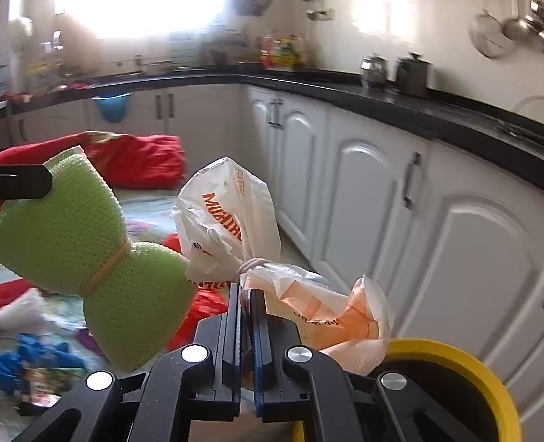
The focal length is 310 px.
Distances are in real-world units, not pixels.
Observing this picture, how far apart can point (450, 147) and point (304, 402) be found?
579 mm

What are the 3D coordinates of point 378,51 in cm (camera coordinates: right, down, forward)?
(53.8, -82.0, 125.8)

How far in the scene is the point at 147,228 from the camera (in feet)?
1.364

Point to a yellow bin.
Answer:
[491,394]

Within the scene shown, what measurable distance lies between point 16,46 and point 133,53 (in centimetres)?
79.9

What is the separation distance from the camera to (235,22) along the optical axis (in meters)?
1.750

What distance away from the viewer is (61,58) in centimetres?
128.5

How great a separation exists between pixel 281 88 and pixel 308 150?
0.273 m

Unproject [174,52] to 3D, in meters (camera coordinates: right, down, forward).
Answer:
(-0.619, -1.111, 1.711)

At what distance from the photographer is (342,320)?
0.123 m

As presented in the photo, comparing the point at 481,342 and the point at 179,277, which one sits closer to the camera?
the point at 179,277

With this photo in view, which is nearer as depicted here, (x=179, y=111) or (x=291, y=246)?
(x=291, y=246)

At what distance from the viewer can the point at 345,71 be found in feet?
5.014

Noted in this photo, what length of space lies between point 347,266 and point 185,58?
5.480 ft

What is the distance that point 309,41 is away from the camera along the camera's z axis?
1.749m

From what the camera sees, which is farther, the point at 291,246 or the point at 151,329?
the point at 291,246

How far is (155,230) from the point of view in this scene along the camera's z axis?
0.415 meters

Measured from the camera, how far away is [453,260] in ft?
1.747
